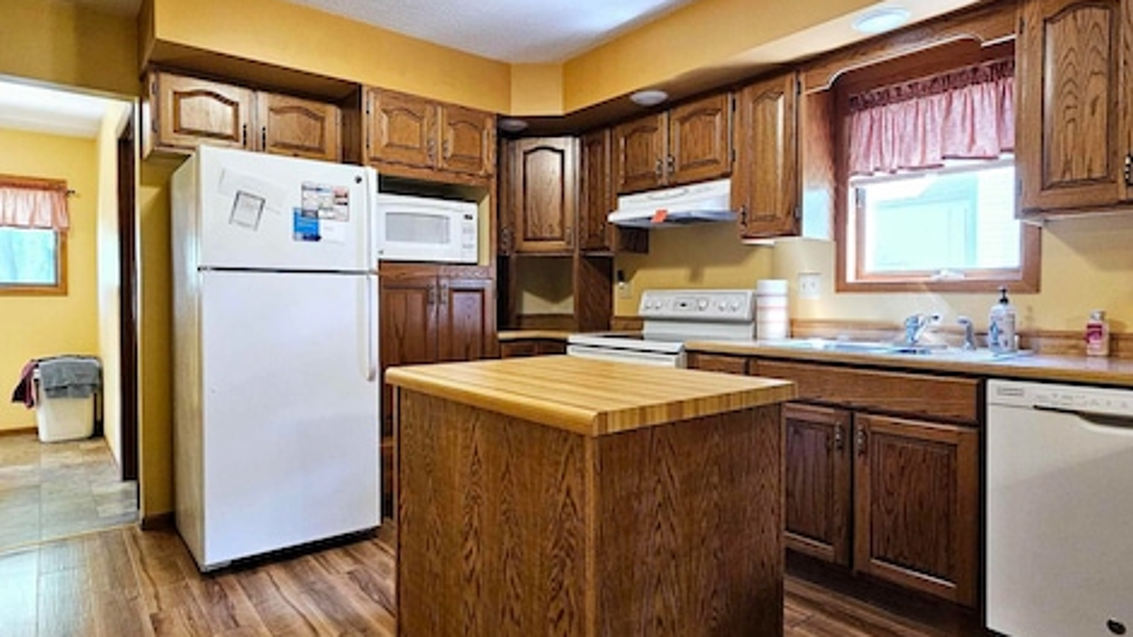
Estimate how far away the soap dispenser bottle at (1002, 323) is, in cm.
240.4
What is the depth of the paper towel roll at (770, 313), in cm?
309.4
